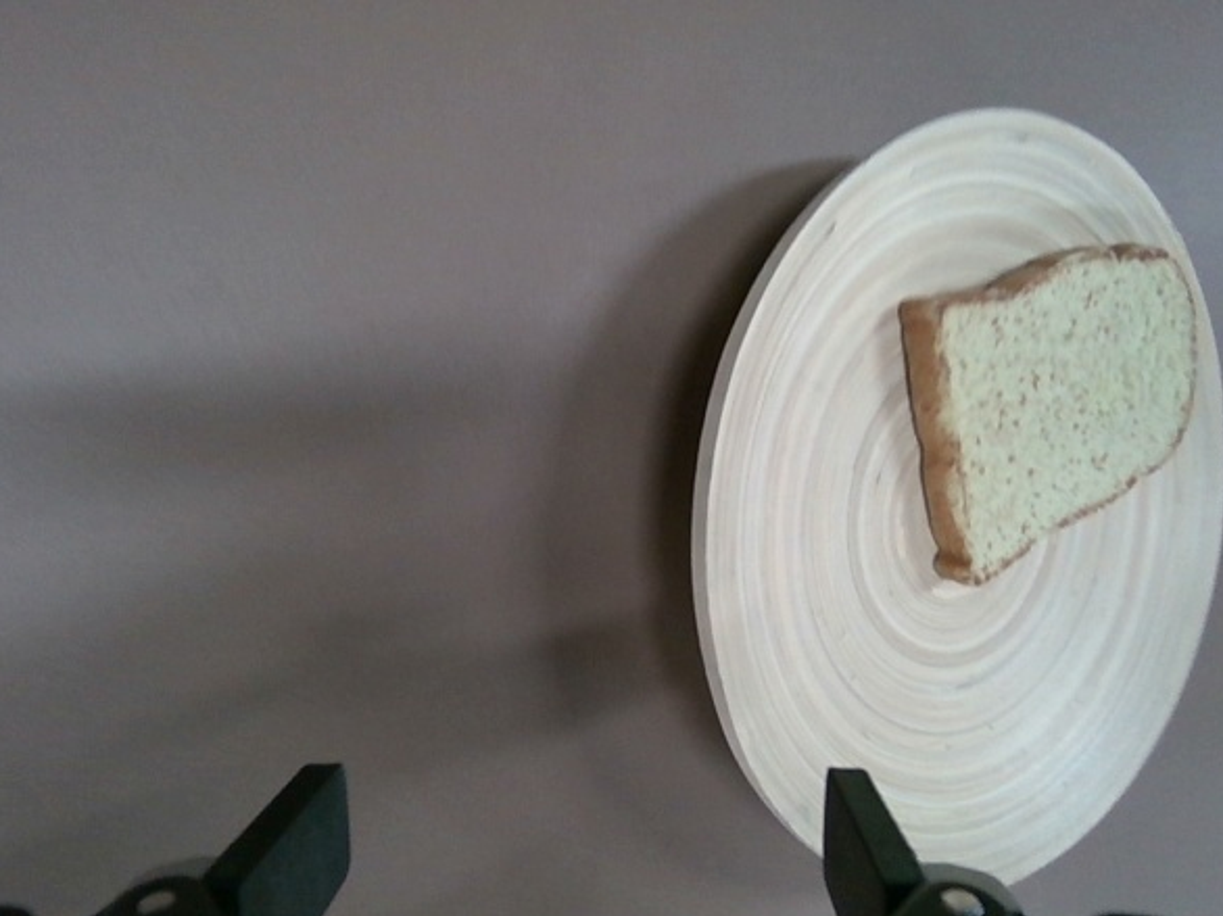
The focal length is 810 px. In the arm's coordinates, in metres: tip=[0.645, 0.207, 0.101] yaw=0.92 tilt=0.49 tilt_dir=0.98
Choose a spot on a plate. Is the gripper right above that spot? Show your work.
Plate: at (1002, 708)
Going straight down, the gripper lands at: (457, 696)
Gap right in the picture: about 0.243 m
Gap up in the picture: about -0.041 m
Picture right, in the arm's axes = (cos(yaw), sin(yaw)) = (cos(0.92), sin(0.92)) = (0.606, 0.796)
Picture up, in the arm's axes = (-sin(yaw), cos(yaw)) = (-0.796, 0.606)
Move = gap right * picture right + gap up * picture up = 0.243 * (0.606, 0.796) + (-0.041) * (-0.796, 0.606) = (0.180, 0.169) m
Target = tip + move = (0.645, 0.207) + (0.180, 0.169) = (0.825, 0.376) m
Distance to move = sqrt(0.180^2 + 0.169^2) = 0.247 m
Lined up (within 0.02 m)? 0.247 >= 0.02, so no
